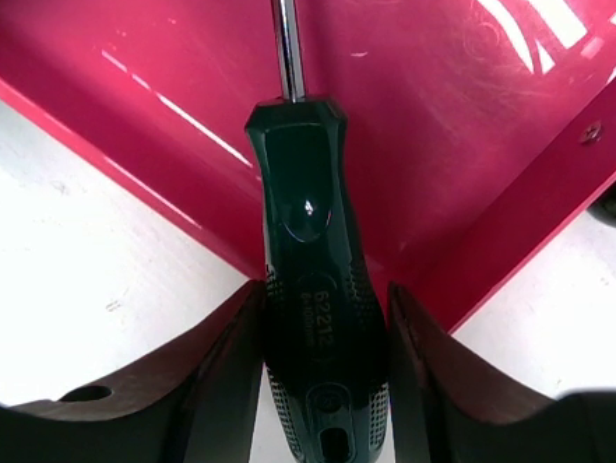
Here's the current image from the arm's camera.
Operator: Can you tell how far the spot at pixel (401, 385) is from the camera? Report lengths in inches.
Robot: 4.0 in
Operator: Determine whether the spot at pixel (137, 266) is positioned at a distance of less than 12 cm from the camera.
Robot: No
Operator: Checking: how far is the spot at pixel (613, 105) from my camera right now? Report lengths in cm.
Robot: 13.4 cm
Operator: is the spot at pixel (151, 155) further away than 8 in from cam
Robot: No
